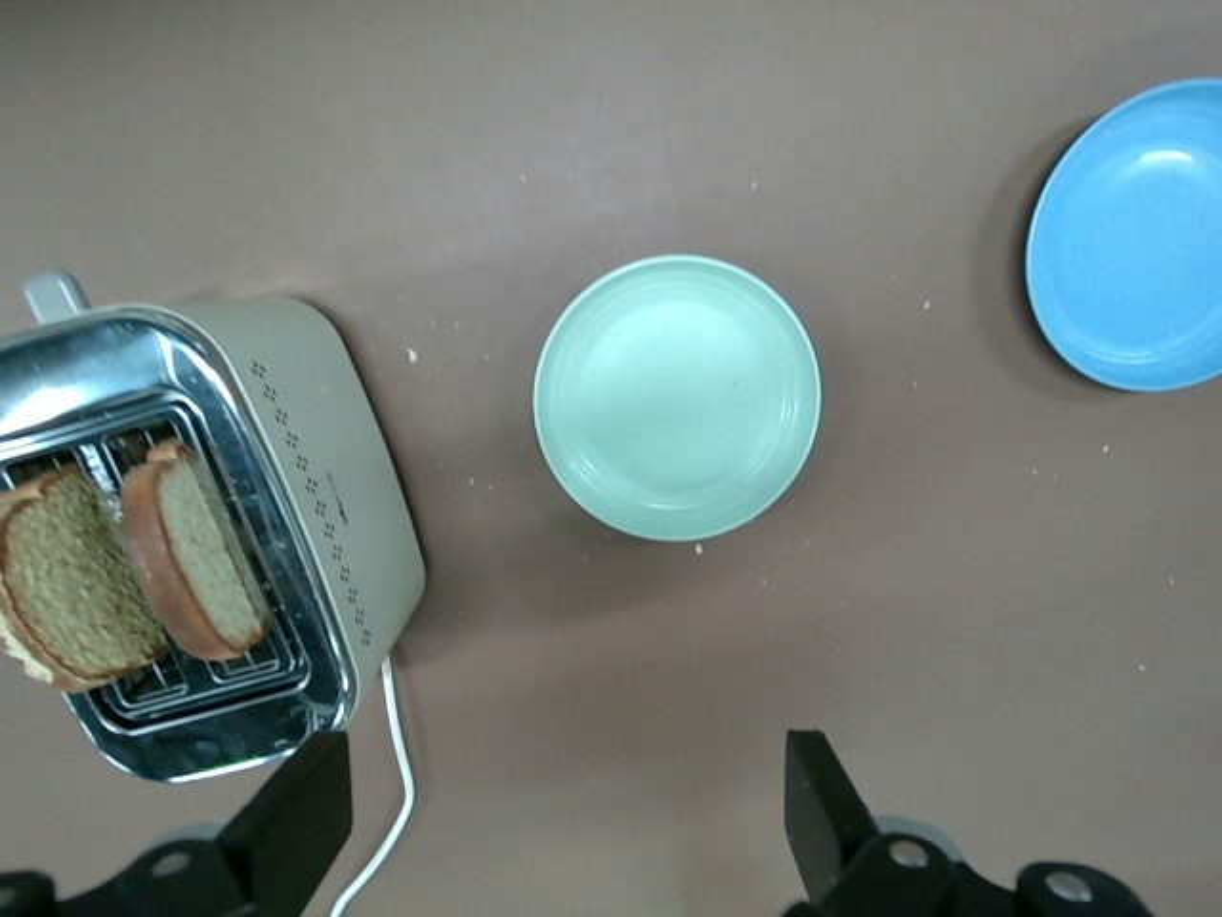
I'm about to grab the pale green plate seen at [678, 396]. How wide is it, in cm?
20.2 centimetres.
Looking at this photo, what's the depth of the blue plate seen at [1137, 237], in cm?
50.1 centimetres.
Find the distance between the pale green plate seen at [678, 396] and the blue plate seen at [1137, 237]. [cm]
33.0 centimetres.
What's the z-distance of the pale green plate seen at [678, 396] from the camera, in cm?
53.1 centimetres.
